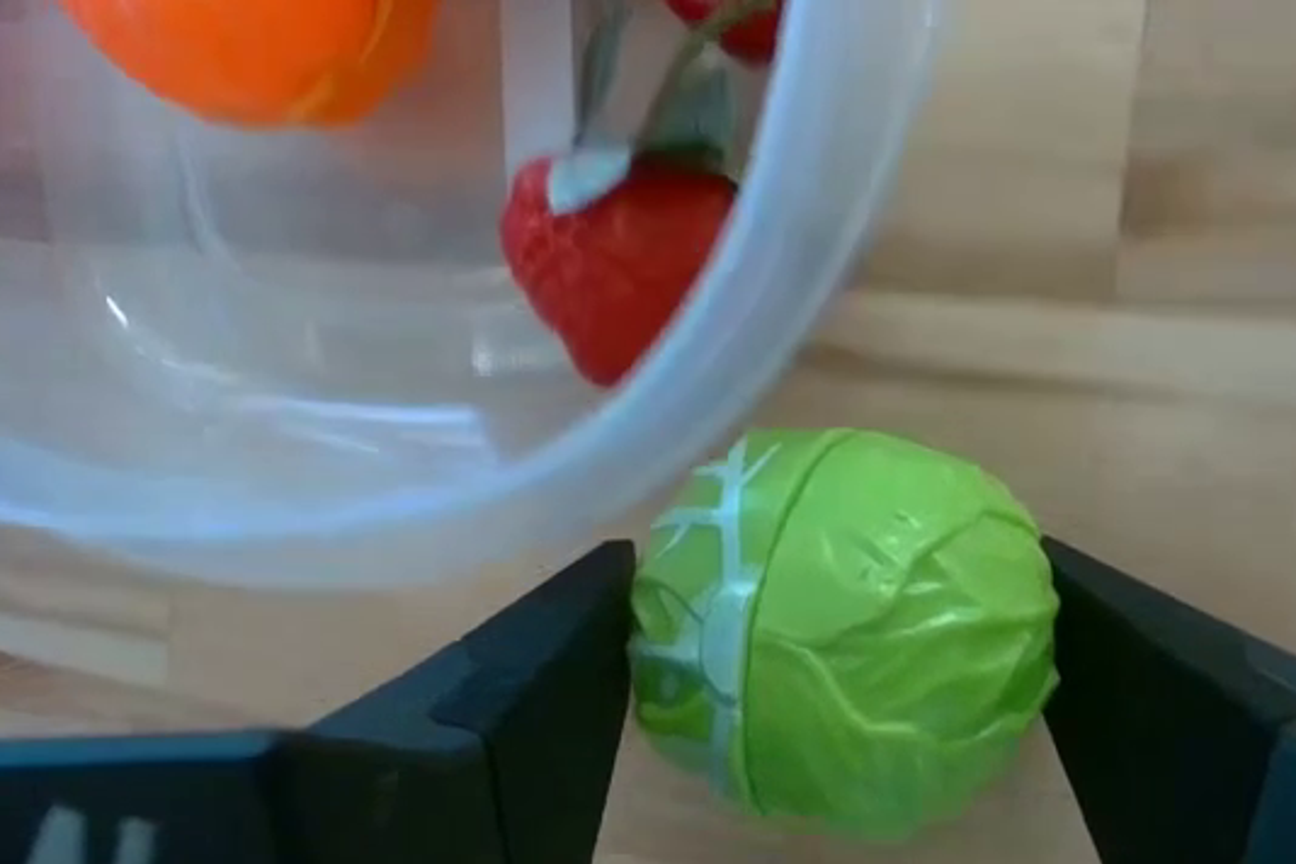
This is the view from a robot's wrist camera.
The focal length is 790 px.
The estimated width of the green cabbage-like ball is 0.048 meters.
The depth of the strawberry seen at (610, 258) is 0.108 meters.
